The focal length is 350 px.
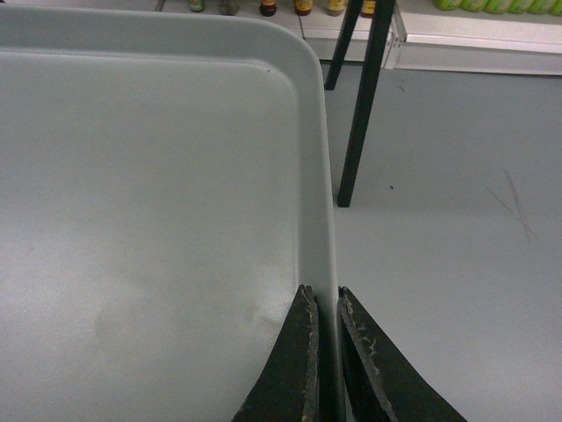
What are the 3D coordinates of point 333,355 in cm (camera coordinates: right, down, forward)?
(1.1, 3.3, 8.3)

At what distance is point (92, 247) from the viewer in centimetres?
10.9

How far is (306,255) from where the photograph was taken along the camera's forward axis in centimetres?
10.8

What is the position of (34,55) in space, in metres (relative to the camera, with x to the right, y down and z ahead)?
(-0.110, -0.070, 0.152)

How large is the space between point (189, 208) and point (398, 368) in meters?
0.081

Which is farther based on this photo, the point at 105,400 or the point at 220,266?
the point at 220,266

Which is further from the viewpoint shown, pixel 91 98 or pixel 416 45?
pixel 416 45

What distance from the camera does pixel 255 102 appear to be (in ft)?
0.484

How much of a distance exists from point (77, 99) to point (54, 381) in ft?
0.346

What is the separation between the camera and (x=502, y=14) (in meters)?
1.430

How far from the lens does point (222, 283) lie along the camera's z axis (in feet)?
0.353

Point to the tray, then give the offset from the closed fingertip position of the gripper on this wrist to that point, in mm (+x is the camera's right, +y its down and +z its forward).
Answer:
[150,194], offset (-57, -31, 21)

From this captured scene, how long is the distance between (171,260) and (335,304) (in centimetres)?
5.5

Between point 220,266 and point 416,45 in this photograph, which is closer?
point 220,266

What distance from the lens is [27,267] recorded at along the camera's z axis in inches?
4.09

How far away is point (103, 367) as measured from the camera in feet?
0.307

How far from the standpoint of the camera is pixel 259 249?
0.114m

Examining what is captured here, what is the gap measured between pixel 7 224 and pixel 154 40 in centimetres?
9.3
